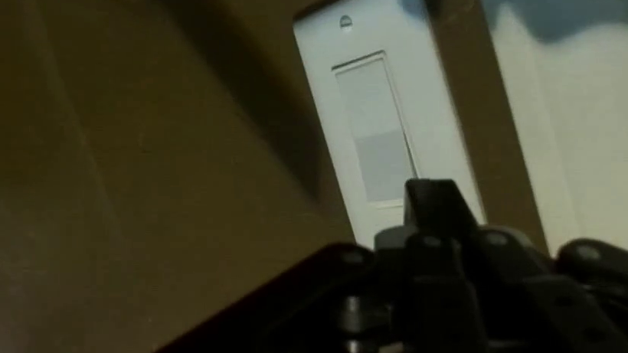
<question>Farther one, the flat paddle near (374, 124) or the point at (574, 85)?
Options: the flat paddle near (374, 124) | the point at (574, 85)</question>
<answer>the flat paddle near (374, 124)</answer>
<question>Farther one, the point at (390, 331) or the point at (245, 78)?
Options: the point at (390, 331) | the point at (245, 78)</question>
<answer>the point at (245, 78)</answer>
<question>Farther one, the point at (515, 41) or the point at (401, 198)?
Options: the point at (515, 41) | the point at (401, 198)</question>
<answer>the point at (401, 198)</answer>
<question>Farther one, the point at (83, 102) or the point at (311, 4)?
Options: the point at (83, 102) | the point at (311, 4)</question>
<answer>the point at (83, 102)</answer>
